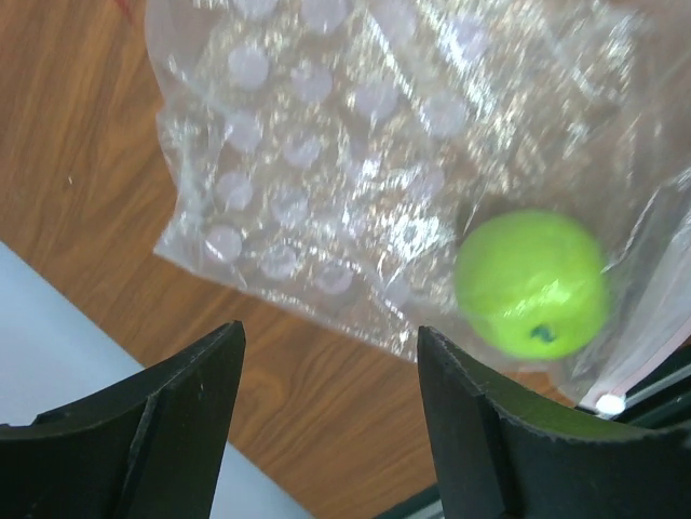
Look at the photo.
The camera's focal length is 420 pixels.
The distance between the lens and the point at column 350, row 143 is 26.7 cm.
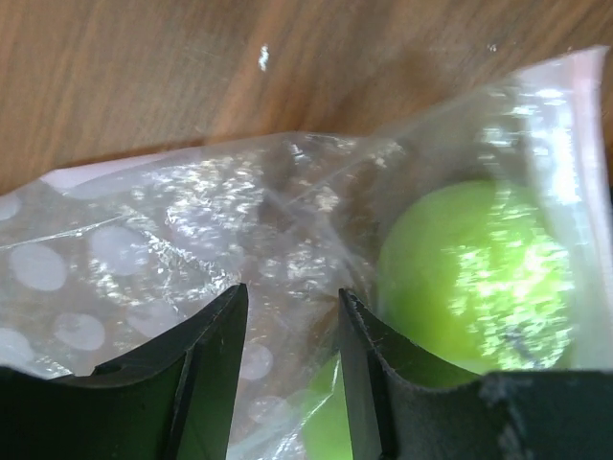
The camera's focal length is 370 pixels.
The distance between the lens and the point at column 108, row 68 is 14.2 cm.
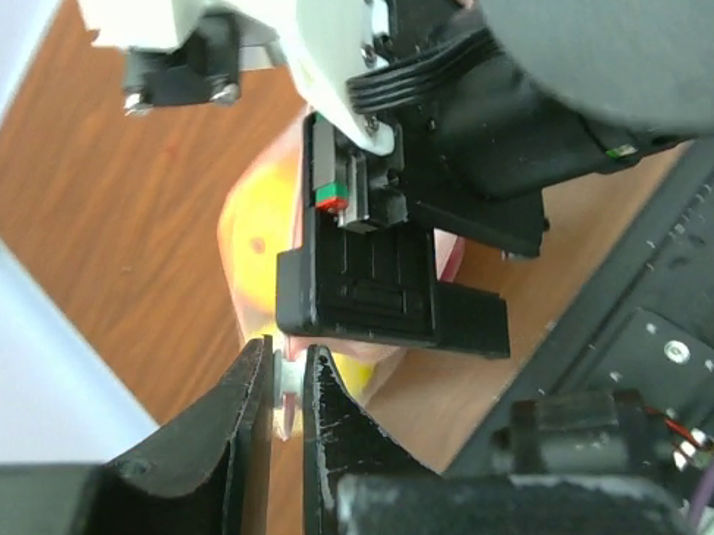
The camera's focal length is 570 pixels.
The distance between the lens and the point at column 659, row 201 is 41.5 cm.
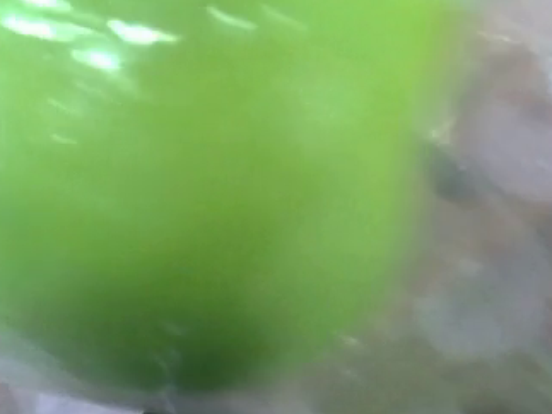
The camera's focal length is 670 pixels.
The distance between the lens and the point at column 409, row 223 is 13.5 cm.
